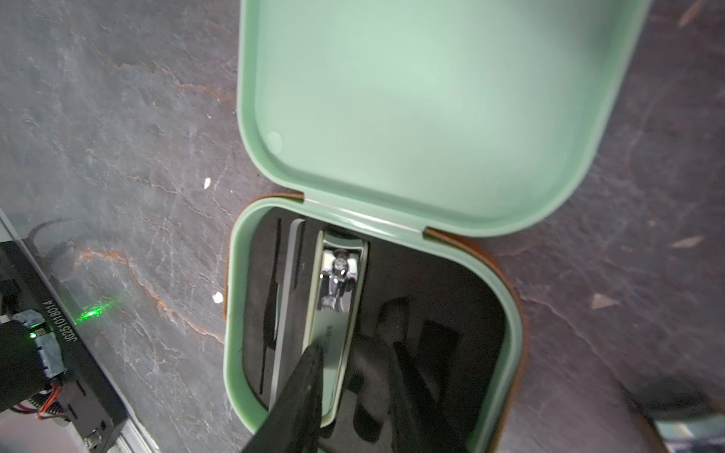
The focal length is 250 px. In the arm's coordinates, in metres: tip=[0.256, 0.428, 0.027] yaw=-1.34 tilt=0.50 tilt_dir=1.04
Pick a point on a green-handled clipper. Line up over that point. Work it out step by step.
Green-handled clipper: at (337, 299)
Where the gripper would land: (360, 361)
Error right in the picture ≈ -0.008 m
Error up in the picture ≈ 0.024 m
Picture right, in the arm's axes = (cos(yaw), sin(yaw)) = (cos(-1.34), sin(-1.34)) = (0.229, -0.973)
Picture up, in the arm's axes = (-sin(yaw), cos(yaw)) = (0.973, 0.229)
Move = error right · picture right + error up · picture up = -0.008 · (0.229, -0.973) + 0.024 · (0.973, 0.229) = (0.022, 0.013) m
Goal = tip + move = (0.256, 0.428) + (0.022, 0.013) = (0.278, 0.441) m
Length of the move = √(0.022² + 0.013²) = 0.026 m
Lined up before moving (within 0.02 m)? 0.026 ≥ 0.02, so no
